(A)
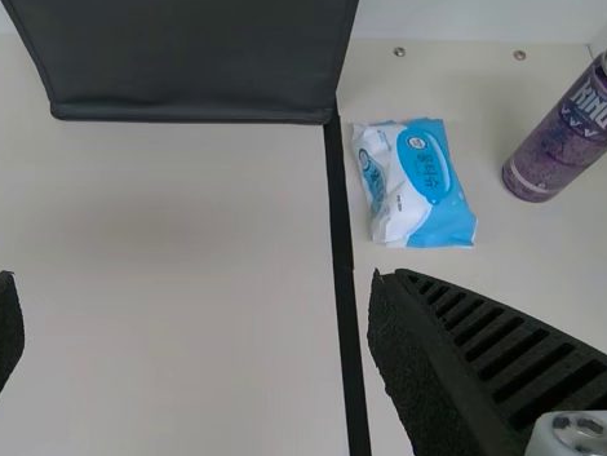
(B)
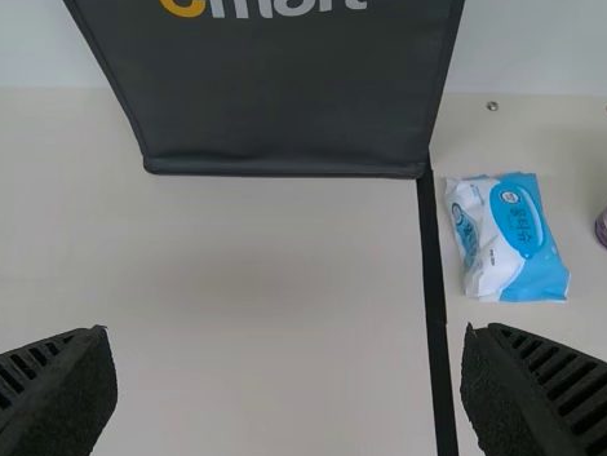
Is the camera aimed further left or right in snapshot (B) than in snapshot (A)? left
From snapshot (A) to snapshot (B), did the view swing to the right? no
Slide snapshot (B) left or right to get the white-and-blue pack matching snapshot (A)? left
